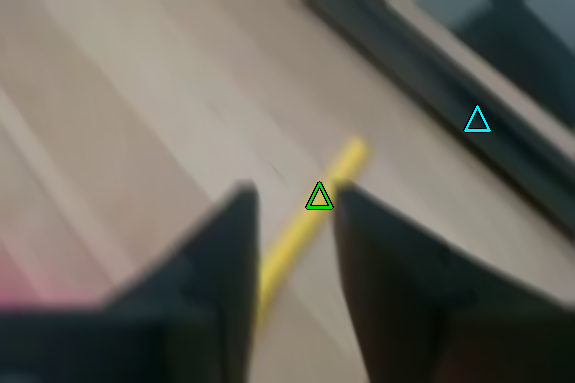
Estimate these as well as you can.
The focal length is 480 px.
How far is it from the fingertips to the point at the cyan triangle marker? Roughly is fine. 0.13 m
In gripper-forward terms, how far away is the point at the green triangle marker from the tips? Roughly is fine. 0.09 m
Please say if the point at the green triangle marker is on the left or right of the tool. right
